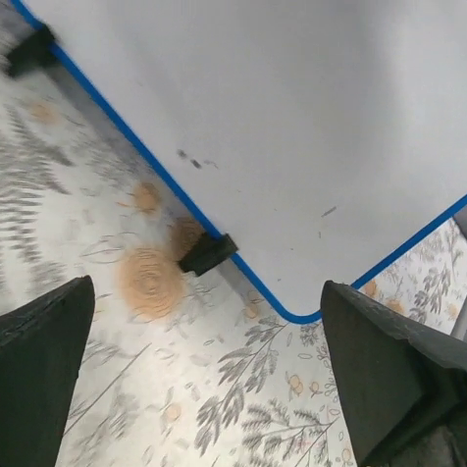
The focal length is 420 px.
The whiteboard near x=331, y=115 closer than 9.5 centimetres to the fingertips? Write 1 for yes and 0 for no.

0

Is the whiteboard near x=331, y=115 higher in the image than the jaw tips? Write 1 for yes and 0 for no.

1

